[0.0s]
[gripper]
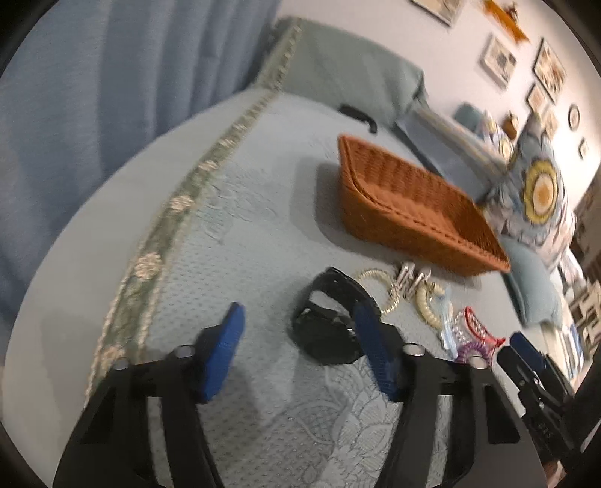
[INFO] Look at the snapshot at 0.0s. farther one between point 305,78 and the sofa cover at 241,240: point 305,78
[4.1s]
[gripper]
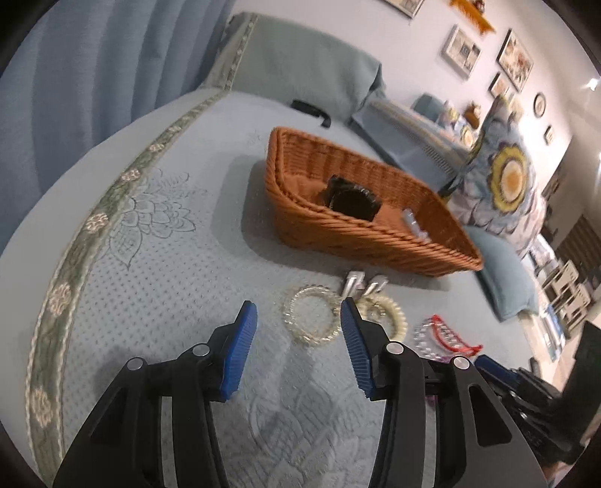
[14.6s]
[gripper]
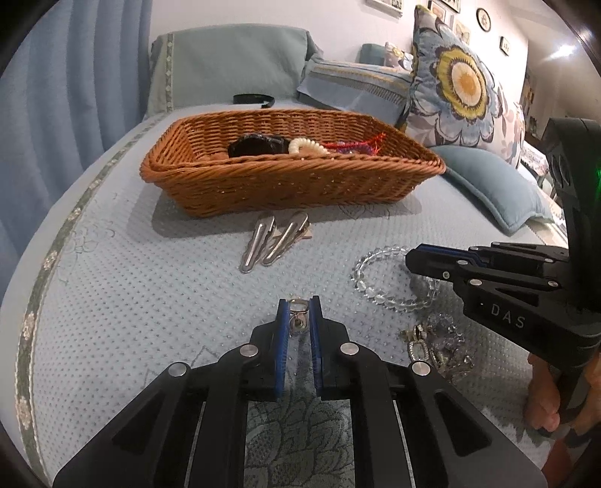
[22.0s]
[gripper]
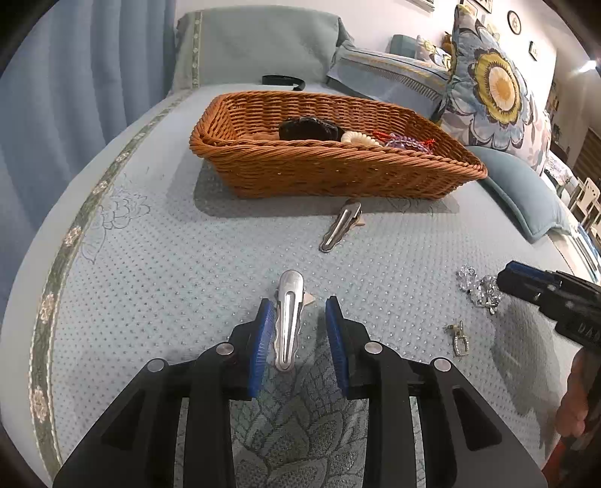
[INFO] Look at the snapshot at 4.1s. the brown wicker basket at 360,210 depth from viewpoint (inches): 9.2
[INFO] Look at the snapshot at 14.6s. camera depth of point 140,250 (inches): 6.3
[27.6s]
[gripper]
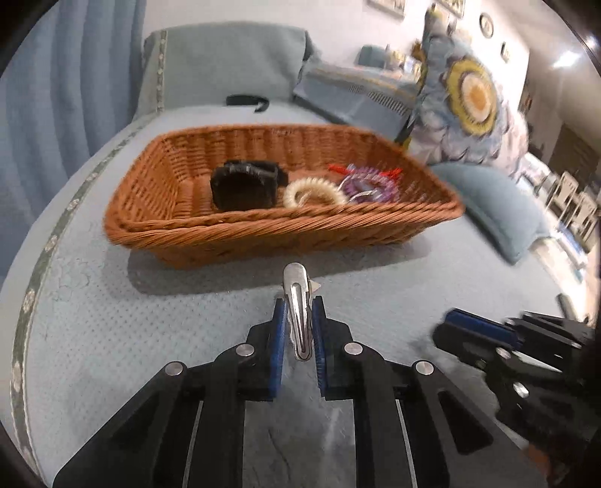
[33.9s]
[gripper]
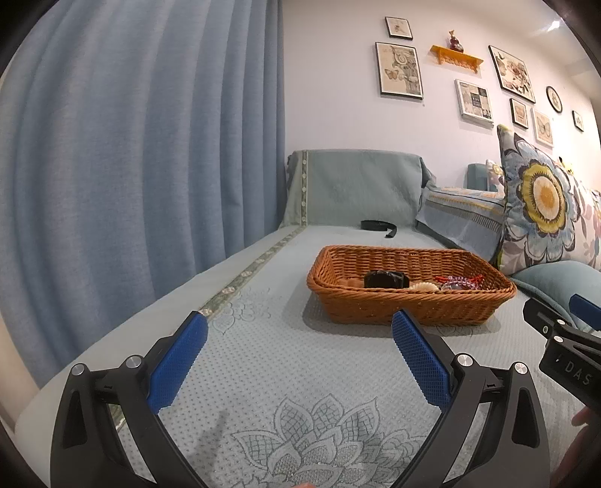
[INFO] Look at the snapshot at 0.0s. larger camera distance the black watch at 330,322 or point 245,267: point 245,267
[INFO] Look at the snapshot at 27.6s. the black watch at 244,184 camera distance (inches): 6.6
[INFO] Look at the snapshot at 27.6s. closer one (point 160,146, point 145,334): point 145,334
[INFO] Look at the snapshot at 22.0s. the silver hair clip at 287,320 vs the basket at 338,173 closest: silver hair clip
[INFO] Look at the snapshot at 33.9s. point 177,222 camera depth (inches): 20.8
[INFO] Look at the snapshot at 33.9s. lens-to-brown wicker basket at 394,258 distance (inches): 15.6
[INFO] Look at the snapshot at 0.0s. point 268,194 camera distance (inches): 10.5
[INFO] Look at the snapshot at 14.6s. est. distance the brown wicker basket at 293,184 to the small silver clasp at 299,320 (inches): 4.3
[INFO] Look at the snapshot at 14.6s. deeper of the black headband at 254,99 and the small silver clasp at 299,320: black headband
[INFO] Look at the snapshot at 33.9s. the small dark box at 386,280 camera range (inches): 11.5
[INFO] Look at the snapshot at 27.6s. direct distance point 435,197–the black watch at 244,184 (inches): 7.1
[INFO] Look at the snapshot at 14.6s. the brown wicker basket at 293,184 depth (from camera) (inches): 7.2
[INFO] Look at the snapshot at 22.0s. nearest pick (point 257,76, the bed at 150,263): bed at 150,263
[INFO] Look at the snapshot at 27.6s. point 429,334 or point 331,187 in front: point 429,334
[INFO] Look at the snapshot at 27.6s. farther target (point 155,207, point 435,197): point 435,197
